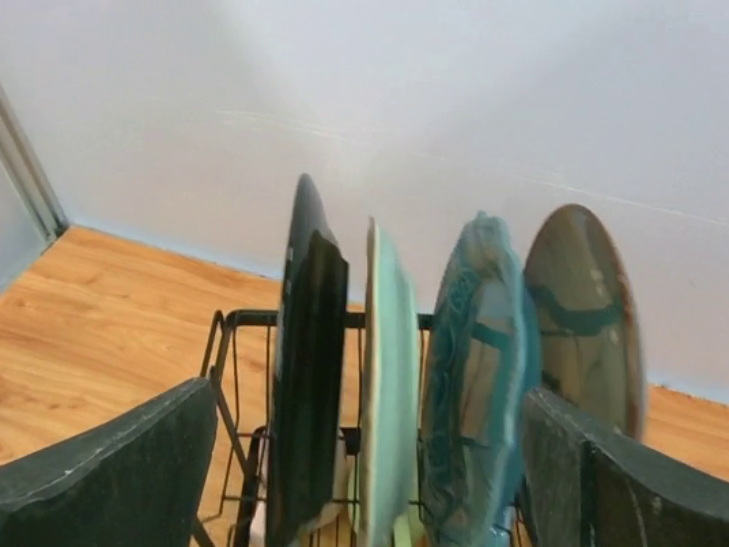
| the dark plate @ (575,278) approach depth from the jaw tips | 0.115 meters |
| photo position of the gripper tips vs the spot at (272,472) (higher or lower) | higher |
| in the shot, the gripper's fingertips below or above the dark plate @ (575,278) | below |
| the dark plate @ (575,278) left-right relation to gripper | right |
